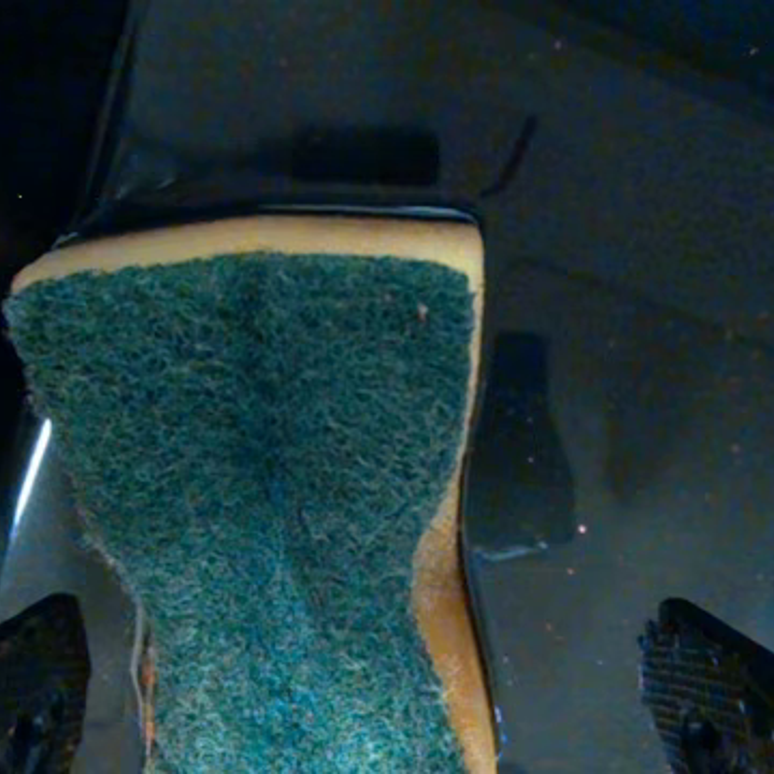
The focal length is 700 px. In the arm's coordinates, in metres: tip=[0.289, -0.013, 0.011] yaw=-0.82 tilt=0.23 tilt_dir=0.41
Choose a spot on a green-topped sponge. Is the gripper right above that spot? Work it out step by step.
Green-topped sponge: at (265, 495)
Going straight down, the gripper lands at: (359, 635)
Offset right in the image ~ -0.012 m
Offset up in the image ~ 0.022 m
Image right, in the arm's axes = (cos(yaw), sin(yaw)) = (cos(-0.82), sin(-0.82)) = (0.682, -0.731)
Image up, in the arm's axes = (-sin(yaw), cos(yaw)) = (0.731, 0.682)
Move = offset right * image right + offset up * image up = -0.012 * (0.682, -0.731) + 0.022 * (0.731, 0.682) = (0.008, 0.024) m
New position = tip + move = (0.289, -0.013) + (0.008, 0.024) = (0.297, 0.011) m
Length of the move = sqrt(0.008**2 + 0.024**2) = 0.025 m
Lined up (within 0.02 m)? 0.025 >= 0.02, so no
